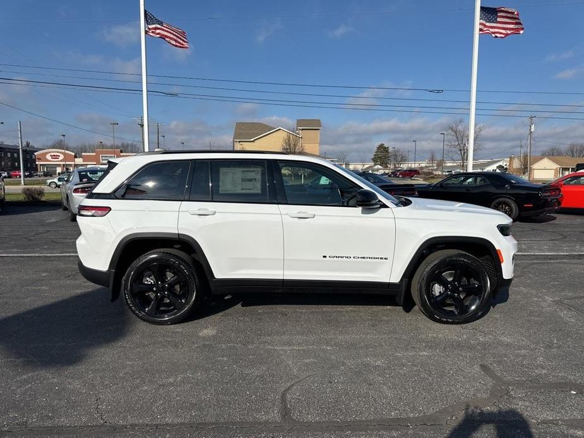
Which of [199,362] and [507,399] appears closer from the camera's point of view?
[507,399]

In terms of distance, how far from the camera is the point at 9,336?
3742 millimetres

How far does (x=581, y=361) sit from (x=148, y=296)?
4.14m

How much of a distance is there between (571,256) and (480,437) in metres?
6.29

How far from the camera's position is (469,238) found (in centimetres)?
394

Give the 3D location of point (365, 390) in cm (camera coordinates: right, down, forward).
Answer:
(56, 131, 288)

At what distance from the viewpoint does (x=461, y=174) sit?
39.8 feet

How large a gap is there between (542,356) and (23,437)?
405 cm

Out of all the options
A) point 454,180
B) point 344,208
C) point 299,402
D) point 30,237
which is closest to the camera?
point 299,402

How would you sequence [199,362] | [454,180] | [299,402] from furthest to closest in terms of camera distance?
1. [454,180]
2. [199,362]
3. [299,402]

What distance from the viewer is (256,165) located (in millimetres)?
4078

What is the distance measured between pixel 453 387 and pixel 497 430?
1.62 ft

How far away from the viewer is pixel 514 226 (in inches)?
409

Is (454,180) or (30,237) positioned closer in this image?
(30,237)

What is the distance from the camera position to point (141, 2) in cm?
1677

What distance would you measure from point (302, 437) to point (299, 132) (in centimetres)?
5635

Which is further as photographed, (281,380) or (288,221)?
(288,221)

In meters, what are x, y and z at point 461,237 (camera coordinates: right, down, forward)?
(1.77, 0.19, 3.94)

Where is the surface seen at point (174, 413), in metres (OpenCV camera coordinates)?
(-0.81, 1.34, 2.61)

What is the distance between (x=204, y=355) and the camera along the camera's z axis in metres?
3.41

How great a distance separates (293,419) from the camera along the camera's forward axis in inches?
101

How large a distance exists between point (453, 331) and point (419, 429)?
5.60 feet

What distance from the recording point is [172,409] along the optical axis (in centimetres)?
265
